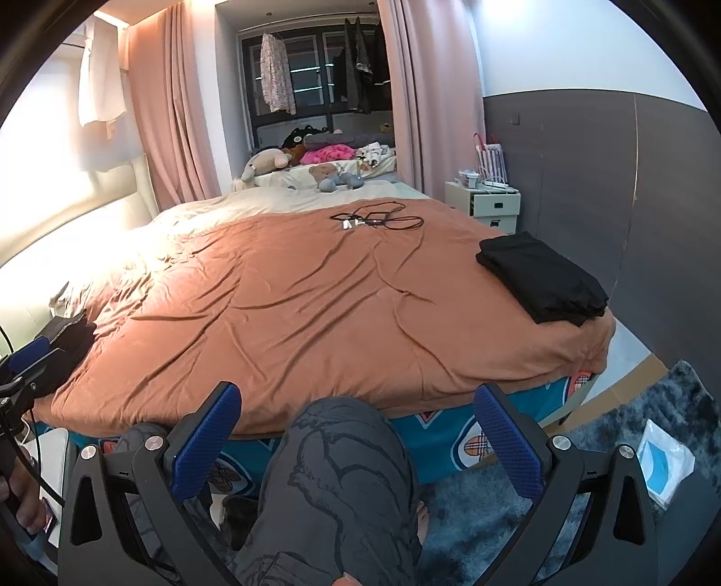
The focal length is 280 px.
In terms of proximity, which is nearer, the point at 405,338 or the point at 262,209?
the point at 405,338

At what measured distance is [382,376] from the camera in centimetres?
34.1

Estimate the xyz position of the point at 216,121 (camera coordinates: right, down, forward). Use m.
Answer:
(-0.818, -1.052, 1.251)

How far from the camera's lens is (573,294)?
375 millimetres

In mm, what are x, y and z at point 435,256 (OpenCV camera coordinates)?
(166, -100, 591)

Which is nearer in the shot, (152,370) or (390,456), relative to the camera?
(390,456)

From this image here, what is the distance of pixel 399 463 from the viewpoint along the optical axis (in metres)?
0.237

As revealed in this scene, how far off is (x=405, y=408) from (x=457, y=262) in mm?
339

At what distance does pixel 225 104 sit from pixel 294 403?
180.1cm

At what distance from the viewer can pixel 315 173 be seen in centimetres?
146.5

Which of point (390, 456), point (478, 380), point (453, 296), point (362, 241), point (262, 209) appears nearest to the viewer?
point (390, 456)

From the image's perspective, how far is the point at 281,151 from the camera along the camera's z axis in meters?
1.584

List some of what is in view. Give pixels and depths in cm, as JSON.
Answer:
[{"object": "bed", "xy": [315, 311], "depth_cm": 46.6}]

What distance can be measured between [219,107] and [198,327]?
1.473 metres

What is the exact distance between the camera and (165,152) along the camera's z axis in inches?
46.88

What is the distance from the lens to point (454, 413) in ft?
1.255

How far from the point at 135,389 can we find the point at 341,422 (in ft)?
1.127

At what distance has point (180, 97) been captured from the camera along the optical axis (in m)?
1.026
